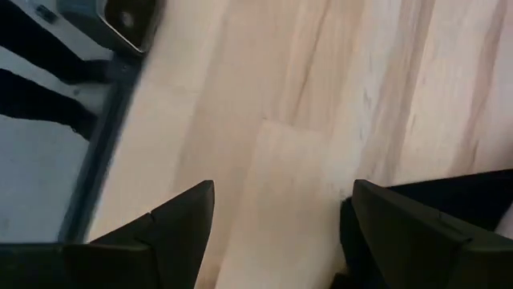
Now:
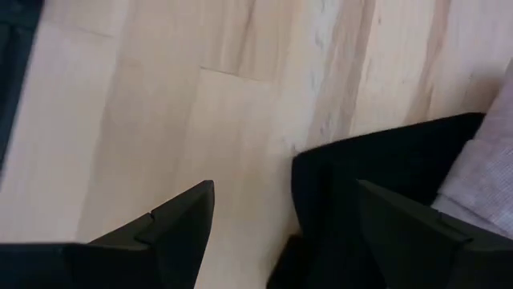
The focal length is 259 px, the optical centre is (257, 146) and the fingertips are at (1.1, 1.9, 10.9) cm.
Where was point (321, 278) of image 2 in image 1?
out of view
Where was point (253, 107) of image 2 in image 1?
[306, 154]
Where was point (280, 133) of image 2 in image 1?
[329, 178]
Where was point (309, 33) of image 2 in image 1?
[358, 90]
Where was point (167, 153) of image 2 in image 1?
[230, 192]
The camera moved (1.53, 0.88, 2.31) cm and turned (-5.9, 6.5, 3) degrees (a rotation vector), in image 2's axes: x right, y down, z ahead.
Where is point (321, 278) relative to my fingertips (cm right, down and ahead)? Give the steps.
Same point in image 1: out of view, so can't triangulate
Depth by eye ≈ 13.2 cm
Right of the camera = (x − centre x) × depth / focal length = (321 − 257) × 13.2 / 259 = 3.3 cm
Down from the camera = (y − centre y) × depth / focal length = (278 − 146) × 13.2 / 259 = 6.7 cm
Offset = (right, down, depth) − fingertips = (3.3, 6.7, 13.2) − (1.1, 1.9, 10.9) = (2.2, 4.8, 2.3) cm
Would the fingertips close on that exact spot? no
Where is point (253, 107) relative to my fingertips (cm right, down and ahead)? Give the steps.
Same point in image 1: (306, 154)
Lens distortion: small
Without the rotation = (306, 154) rotated by (5.9, -6.5, -3) degrees = (276, 126)
Shift in x = 276 − 253 = 23 px
Pixels from centre = 276 − 257 = 19 px
Depth = (focal length × move right − pixels from centre × move ahead) / shift = (259 × 1.53 − 19 × 2.31) / 23 = (396.27 − 43.89) / 23 = 352.38 / 23 = 15.3 cm
Right of the camera = (x − centre x) × depth / focal length = (253 − 257) × 15.3 / 259 = -0.2 cm
Down from the camera = (y − centre y) × depth / focal length = (107 − 146) × 15.3 / 259 = -2.3 cm
Offset = (right, down, depth) − fingertips = (-0.2, -2.3, 15.3) − (1.1, 1.9, 10.9) = (-1.3, -4.2, 4.4) cm
Would the fingertips close on that exact spot? no
